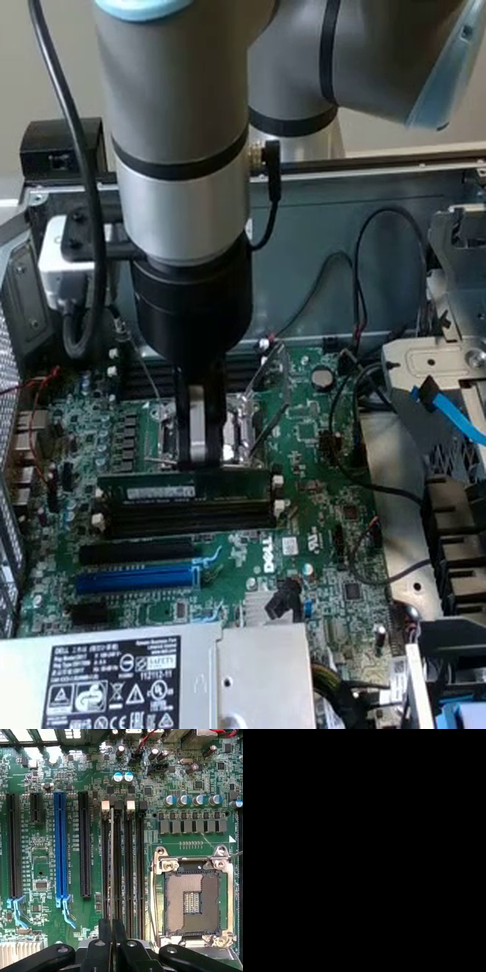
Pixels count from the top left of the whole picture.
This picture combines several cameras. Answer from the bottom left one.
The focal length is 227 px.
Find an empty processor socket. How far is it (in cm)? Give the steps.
Position in the image: (195, 899)
Endpoints: (192, 872), (192, 934)
Apparent size = 934 - 872 = 62 px
Physical size: about 5.7 cm
Distance = focal length * physical size / apparent size = 227 * 5.7 / 62 = 20.9 cm
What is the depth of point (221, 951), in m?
0.197
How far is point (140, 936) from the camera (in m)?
0.204
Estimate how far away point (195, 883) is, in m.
0.204
